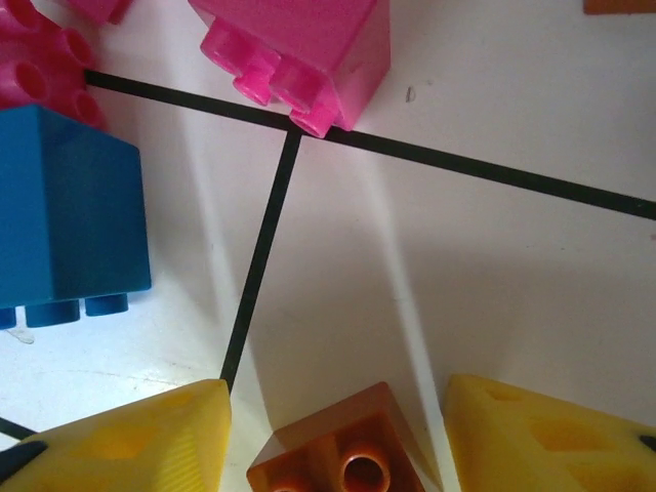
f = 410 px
In the camera's image, would moving the pink brick near x=315, y=55 straight to the right head it toward the blue brick near x=74, y=243? Answer: No
If the robot exchanged the positions of the blue brick near x=74, y=243 and the pink brick near x=315, y=55, would the pink brick near x=315, y=55 appear on the right or left of the blue brick near x=74, y=243? Answer: Left
